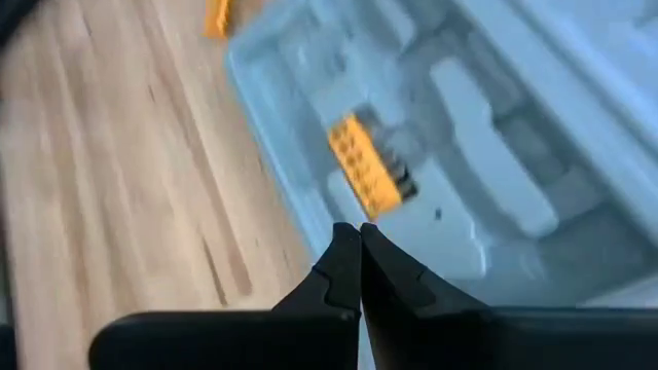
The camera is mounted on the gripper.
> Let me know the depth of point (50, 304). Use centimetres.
29.3 centimetres
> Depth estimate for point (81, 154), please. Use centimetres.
29.8 centimetres
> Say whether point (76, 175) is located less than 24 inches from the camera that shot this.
yes
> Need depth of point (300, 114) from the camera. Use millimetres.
191 millimetres
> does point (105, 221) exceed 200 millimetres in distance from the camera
yes
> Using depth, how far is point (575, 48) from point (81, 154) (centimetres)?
36.2 centimetres
